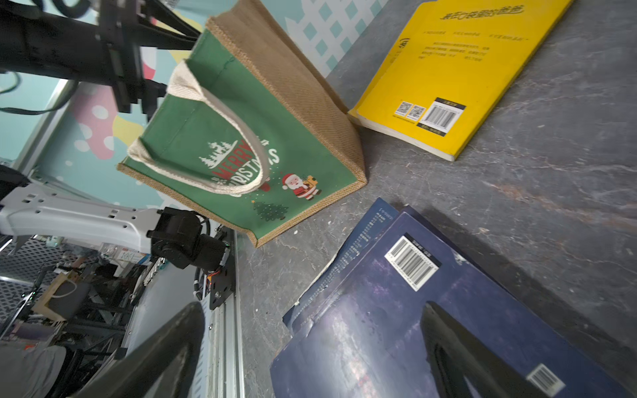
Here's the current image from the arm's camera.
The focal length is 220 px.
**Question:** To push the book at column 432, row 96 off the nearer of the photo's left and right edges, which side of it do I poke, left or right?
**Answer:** left

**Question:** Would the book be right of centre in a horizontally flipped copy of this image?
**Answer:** no

